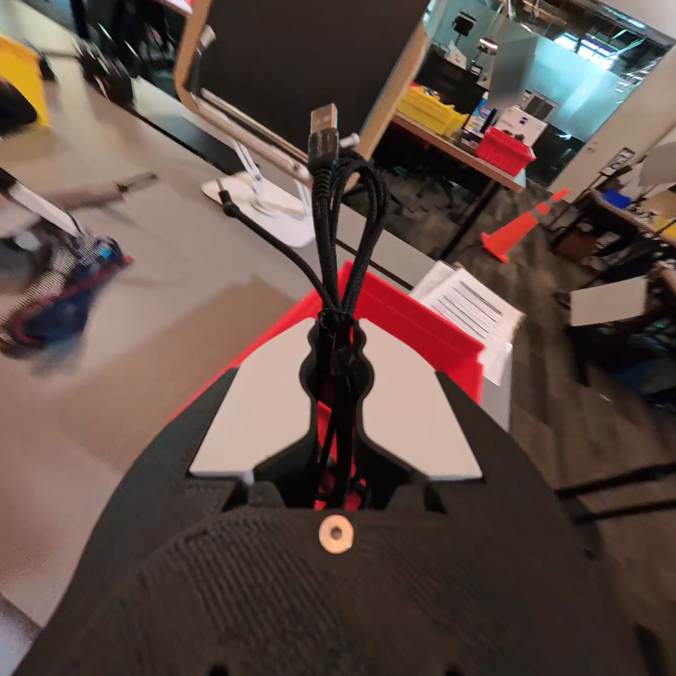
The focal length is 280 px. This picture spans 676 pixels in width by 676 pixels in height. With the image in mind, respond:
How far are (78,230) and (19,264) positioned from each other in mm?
83

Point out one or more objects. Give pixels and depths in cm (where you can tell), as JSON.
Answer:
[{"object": "red bin", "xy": [413, 321], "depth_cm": 37.9}, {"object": "bundled black braided cable", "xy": [347, 219]}, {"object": "metal USB plug", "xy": [324, 119], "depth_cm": 13.9}]

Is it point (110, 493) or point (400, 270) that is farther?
point (400, 270)

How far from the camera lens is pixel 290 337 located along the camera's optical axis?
112 millimetres

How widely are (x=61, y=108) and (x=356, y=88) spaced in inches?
23.22

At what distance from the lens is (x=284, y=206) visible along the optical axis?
1.933 ft

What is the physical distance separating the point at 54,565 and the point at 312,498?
7.53 inches

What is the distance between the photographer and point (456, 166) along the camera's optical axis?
154.6 cm

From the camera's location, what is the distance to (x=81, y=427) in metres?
0.25

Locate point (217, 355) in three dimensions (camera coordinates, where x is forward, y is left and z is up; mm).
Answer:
(339, 144, -20)

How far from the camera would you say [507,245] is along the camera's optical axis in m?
2.71

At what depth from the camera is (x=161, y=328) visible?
1.104ft

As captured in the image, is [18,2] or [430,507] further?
[18,2]

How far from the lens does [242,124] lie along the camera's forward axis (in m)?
0.43

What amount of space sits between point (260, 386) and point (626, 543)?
1.99 meters

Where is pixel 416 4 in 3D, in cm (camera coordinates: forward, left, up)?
(33.5, -9.3, 39.4)

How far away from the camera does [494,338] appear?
1.865 feet
